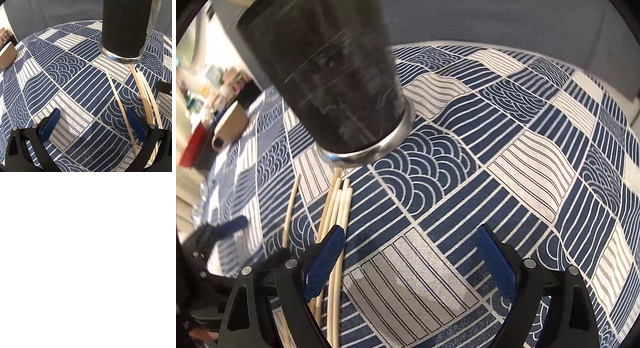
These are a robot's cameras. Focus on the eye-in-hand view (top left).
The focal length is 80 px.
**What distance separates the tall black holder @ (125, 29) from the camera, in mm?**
94 mm

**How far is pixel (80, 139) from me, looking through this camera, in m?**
0.097 m

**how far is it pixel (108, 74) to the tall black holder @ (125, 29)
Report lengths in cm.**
8.6 cm

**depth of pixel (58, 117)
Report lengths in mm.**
101 mm

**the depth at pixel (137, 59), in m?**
0.146 m

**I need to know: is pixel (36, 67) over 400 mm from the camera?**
No

